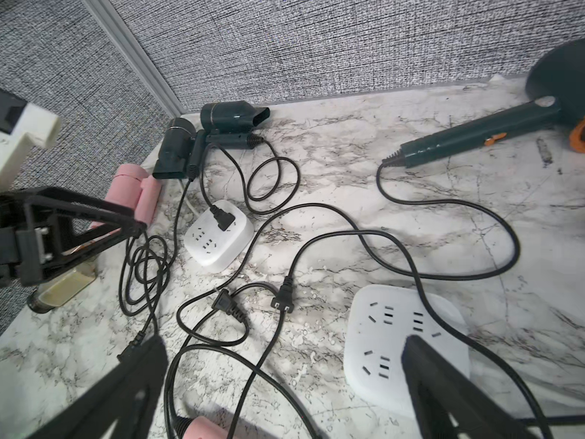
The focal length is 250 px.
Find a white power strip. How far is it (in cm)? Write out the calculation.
Position in the image: (388, 314)
Edges: (353, 389), (430, 317)
Span in pixels = sqrt((430 - 353)^2 + (389 - 317)^2) = 105 px
True span ≈ 9.3 cm
Depth = focal length * true span / span in pixels = 250 * 9.3 / 105 = 22.1 cm
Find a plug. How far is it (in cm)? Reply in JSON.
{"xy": [281, 302], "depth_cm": 29.6}
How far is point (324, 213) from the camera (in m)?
0.37
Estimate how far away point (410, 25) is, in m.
0.40
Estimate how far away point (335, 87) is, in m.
0.55
